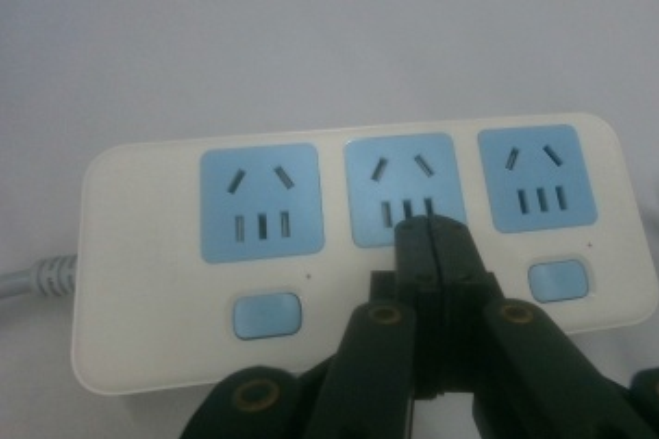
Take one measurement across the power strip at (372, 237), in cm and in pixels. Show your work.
Real size ≈ 16.3 cm
Edges: (78, 275), (633, 205)
Size in pixels = √((633 - 78)² + (275 - 205)²) = 559 px
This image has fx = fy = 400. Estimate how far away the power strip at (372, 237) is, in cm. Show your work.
Distance from the camera = focal length · real size / size in pixels = 400 · 16.3 / 559 = 11.7 cm
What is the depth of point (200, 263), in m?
0.110
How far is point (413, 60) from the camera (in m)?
0.167
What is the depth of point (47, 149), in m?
0.144
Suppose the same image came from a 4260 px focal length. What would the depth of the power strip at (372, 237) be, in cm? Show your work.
Distance from the camera = focal length · real size / size in pixels = 4260 · 16.3 / 559 = 124.2 cm
